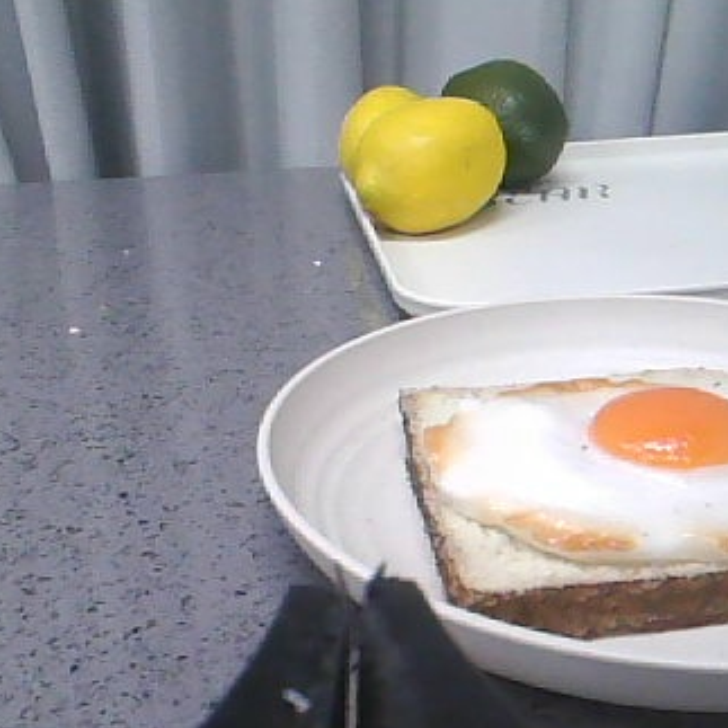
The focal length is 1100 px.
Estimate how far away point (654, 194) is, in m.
0.599
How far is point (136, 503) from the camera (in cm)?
31.5
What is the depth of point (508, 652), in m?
0.211
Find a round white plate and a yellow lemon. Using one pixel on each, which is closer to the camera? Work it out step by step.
Round white plate: at (332, 445), depth ~ 31.8 cm
Yellow lemon: at (431, 154), depth ~ 51.4 cm
Compare the depths: 31.8 < 51.4
Closer to the camera: round white plate
